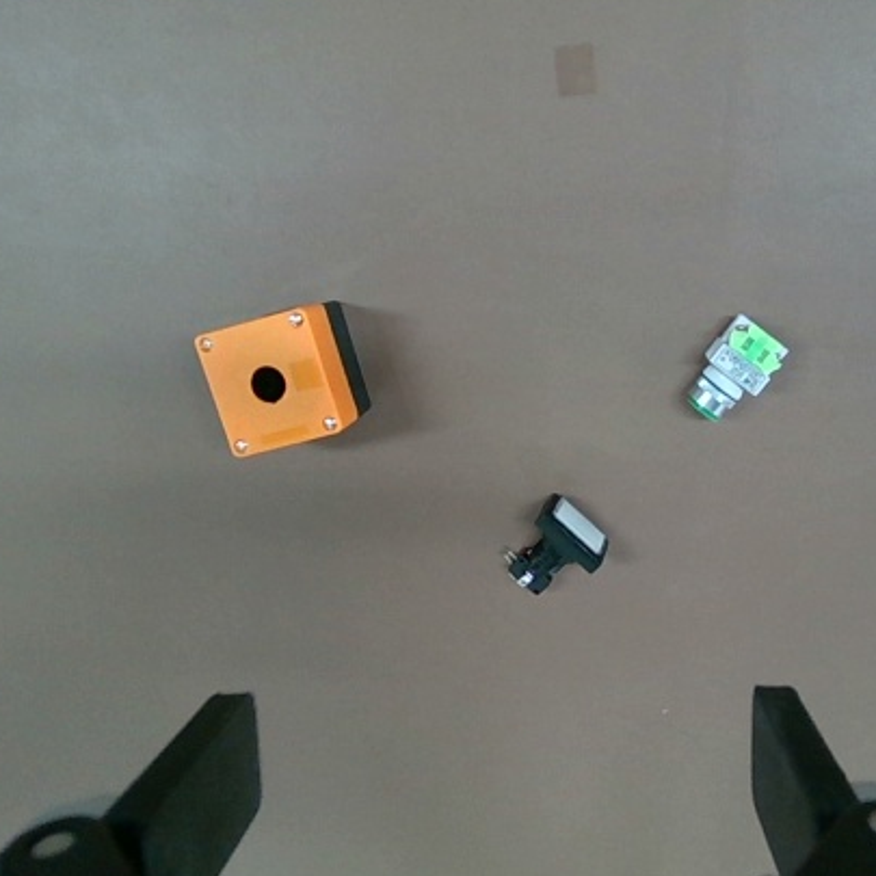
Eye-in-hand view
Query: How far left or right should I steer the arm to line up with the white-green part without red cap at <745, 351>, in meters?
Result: Right: 0.121 meters
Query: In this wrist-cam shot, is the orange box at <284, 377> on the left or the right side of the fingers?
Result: Left
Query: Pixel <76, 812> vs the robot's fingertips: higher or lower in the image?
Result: Lower
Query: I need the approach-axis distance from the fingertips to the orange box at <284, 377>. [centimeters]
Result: 33.2 centimeters
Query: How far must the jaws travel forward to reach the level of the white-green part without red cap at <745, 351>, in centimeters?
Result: 35.2 centimeters
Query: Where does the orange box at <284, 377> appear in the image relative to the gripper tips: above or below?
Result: Above
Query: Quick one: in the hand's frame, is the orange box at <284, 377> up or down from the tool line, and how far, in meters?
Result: Up: 0.042 meters
